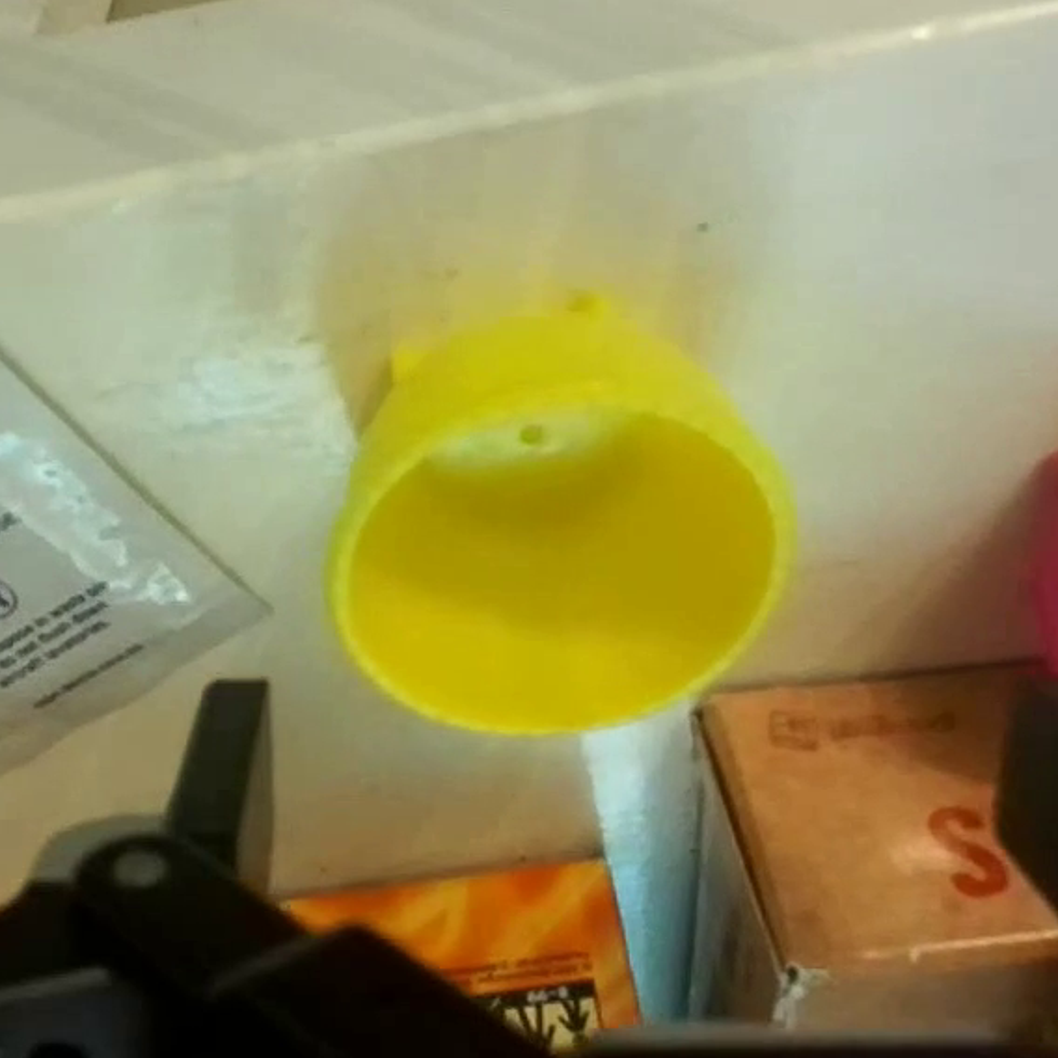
Would the NumPy slice img[:, :img.shape[1] // 2] include the part of the brown box at (865, 800)?
=> No.
Would turning the camera right reduce the error in centring the brown box at (865, 800)?
=> Yes.
